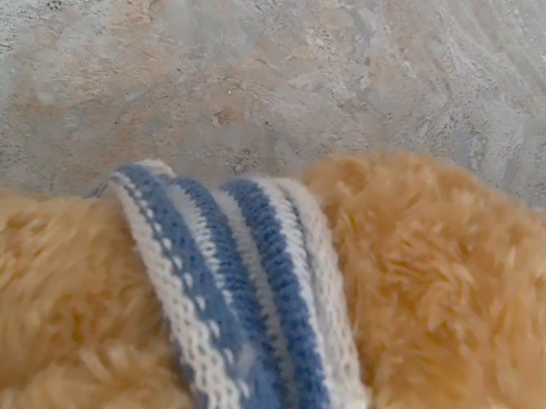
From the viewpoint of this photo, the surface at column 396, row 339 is 10 centimetres away.
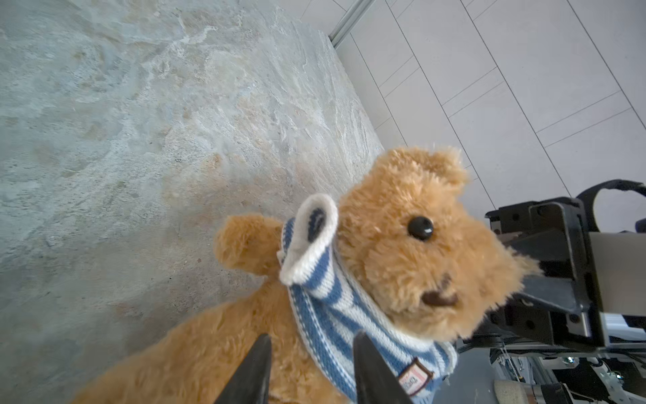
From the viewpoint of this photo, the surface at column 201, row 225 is 24 centimetres away.
